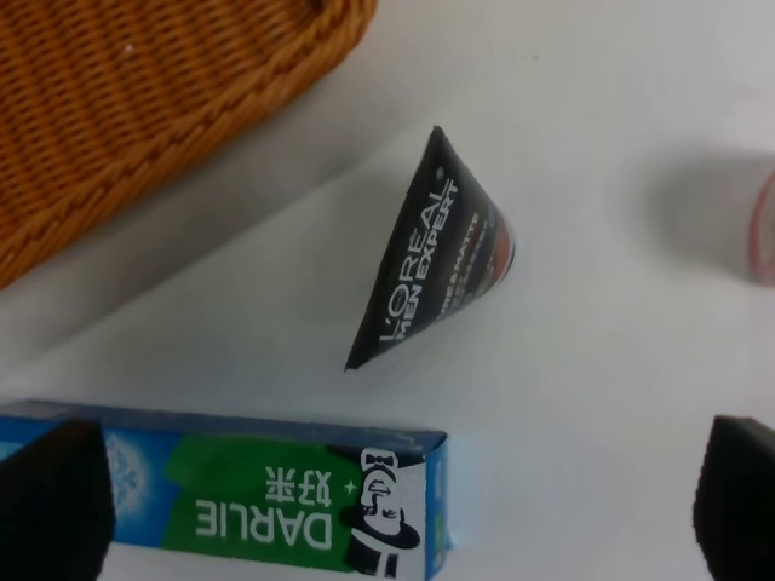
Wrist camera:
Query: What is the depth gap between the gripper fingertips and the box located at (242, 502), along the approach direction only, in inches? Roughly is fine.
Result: About 7 in.
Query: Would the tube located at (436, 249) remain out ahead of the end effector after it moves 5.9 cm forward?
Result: Yes.
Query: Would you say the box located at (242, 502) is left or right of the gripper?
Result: Left.
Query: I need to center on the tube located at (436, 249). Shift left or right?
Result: Right.
